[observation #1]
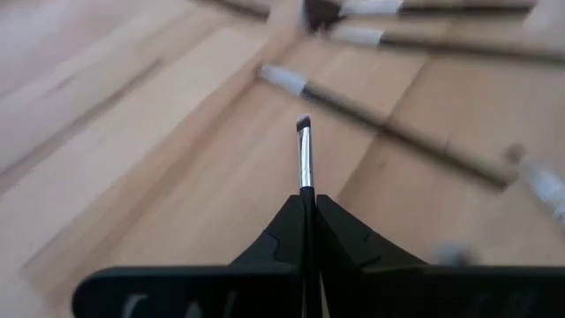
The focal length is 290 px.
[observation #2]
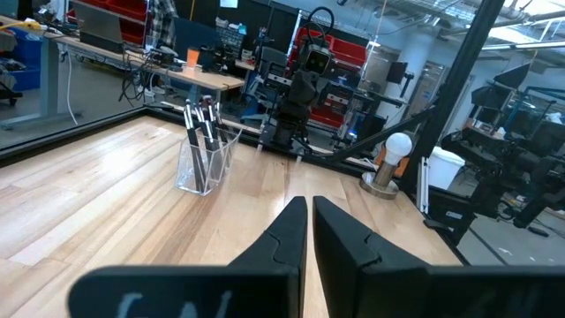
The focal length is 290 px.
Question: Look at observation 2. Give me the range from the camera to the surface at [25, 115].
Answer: approximately 234.8 centimetres

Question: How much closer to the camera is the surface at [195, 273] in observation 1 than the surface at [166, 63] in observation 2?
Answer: 194.3 centimetres

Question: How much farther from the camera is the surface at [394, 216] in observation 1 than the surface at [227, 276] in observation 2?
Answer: 8.6 centimetres

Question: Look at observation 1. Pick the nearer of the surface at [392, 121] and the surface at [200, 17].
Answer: the surface at [392, 121]

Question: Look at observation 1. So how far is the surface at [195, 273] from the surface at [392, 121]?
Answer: approximately 13.5 centimetres

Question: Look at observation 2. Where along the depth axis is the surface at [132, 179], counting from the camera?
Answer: approximately 44.4 centimetres

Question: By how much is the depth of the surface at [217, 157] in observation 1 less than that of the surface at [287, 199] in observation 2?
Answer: 39.0 centimetres

